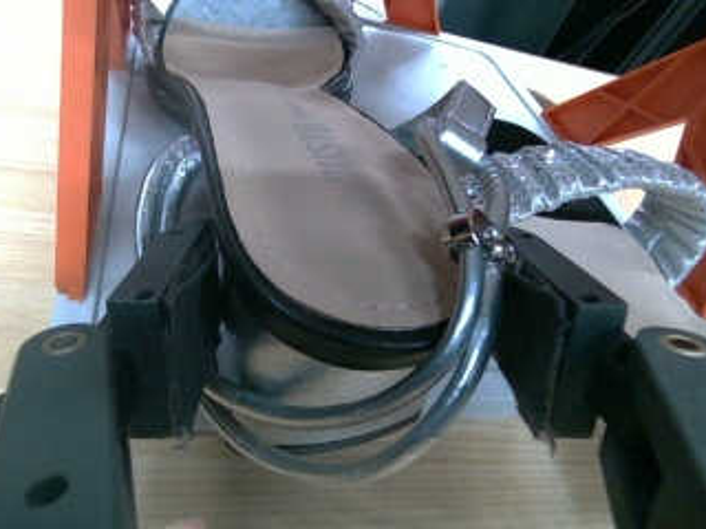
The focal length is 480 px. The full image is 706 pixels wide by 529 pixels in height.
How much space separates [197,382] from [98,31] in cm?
8.3

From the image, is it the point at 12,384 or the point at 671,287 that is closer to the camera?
the point at 12,384

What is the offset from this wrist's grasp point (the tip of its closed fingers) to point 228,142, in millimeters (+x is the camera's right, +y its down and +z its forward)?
(-27, -25, 7)

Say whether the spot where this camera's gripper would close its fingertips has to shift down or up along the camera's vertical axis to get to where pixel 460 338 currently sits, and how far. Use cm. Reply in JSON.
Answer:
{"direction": "down", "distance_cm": 1.7}

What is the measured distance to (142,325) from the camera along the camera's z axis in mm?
71

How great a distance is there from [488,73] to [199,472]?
29.4 cm

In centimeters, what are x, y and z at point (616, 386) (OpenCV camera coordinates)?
(4.0, 1.9, 7.6)

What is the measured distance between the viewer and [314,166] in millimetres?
114

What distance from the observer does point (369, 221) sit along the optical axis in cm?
10.2

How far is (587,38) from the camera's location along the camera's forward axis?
1455mm

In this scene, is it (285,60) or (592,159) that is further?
(285,60)

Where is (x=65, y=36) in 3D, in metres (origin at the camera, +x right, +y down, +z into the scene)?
(-0.064, -0.051, 0.101)

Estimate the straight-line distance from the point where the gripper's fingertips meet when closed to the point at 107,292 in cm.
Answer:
5.9

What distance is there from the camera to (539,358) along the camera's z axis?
0.084 meters

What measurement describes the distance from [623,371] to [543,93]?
32.4 cm

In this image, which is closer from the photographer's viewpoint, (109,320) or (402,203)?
(109,320)

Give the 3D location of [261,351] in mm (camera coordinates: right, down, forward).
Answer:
(-18, 17, 90)

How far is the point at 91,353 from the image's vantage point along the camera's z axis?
67 millimetres

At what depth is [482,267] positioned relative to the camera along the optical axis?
3.49 inches

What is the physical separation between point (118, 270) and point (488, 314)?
0.087 metres

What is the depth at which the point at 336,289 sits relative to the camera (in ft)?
0.289

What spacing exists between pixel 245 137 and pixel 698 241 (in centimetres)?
17.7

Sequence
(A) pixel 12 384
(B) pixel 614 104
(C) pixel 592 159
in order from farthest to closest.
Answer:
(B) pixel 614 104 > (C) pixel 592 159 > (A) pixel 12 384

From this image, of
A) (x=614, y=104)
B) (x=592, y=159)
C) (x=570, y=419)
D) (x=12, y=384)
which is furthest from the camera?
(x=614, y=104)

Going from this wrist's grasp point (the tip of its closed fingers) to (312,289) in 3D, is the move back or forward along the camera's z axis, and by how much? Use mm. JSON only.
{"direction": "back", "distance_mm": 21}

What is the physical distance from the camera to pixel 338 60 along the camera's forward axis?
0.204 meters

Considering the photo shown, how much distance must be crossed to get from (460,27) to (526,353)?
6.228 ft
